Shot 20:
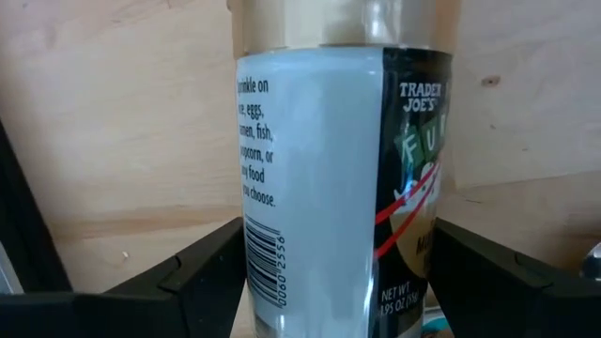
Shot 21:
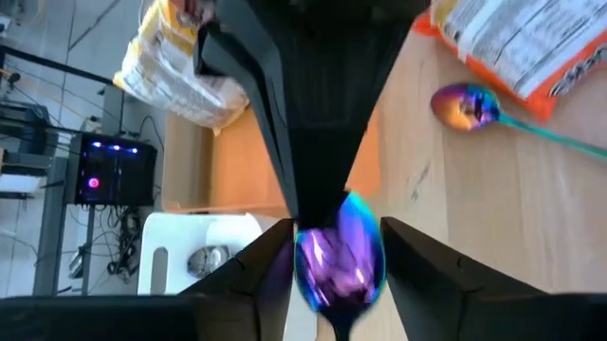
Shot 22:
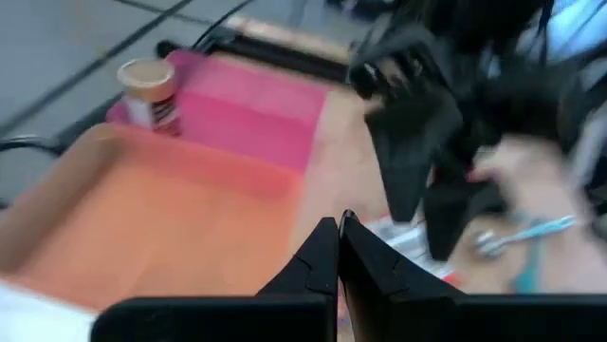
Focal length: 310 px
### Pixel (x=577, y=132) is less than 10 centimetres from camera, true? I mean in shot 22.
No.

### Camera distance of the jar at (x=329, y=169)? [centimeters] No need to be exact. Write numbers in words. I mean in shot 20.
Six centimetres.

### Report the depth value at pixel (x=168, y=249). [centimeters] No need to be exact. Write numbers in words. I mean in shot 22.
Thirty-four centimetres.

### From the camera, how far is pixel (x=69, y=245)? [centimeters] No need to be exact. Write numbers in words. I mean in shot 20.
Fifteen centimetres.

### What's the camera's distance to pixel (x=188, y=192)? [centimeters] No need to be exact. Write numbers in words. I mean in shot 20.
Thirteen centimetres.

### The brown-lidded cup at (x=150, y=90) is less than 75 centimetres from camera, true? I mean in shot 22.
Yes.

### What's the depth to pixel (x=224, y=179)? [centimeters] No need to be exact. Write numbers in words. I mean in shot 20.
Twelve centimetres.

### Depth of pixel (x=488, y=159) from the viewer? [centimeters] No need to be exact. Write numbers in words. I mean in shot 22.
Fifty-six centimetres.

